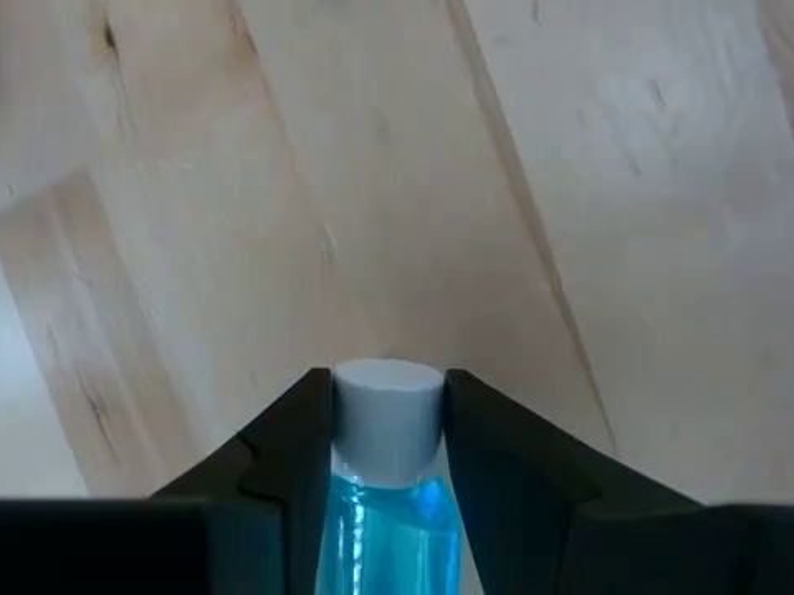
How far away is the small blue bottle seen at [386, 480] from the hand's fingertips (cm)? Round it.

2

